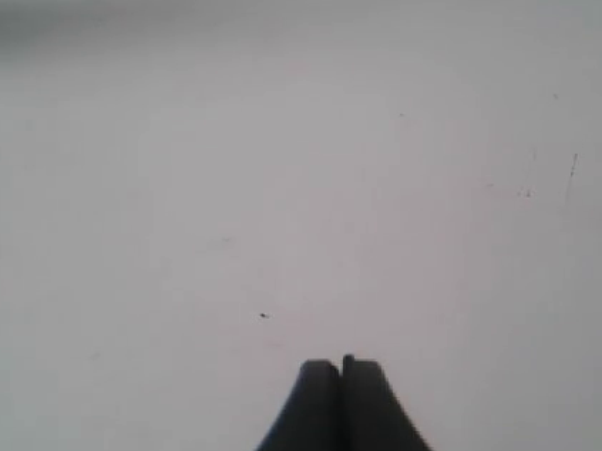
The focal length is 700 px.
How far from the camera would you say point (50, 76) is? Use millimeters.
It's roughly 457 mm from the lens.
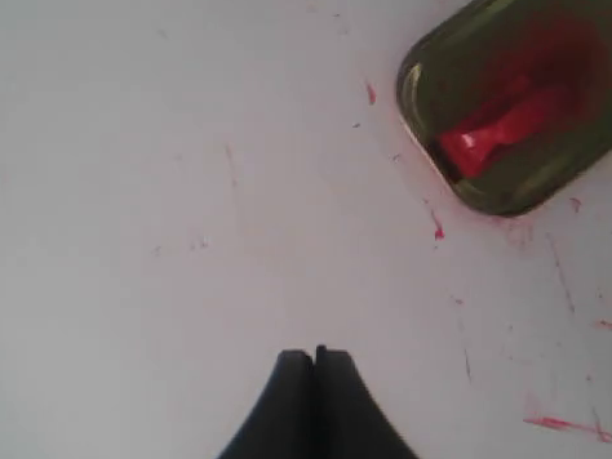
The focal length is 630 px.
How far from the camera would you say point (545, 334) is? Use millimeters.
It's roughly 277 mm from the lens.
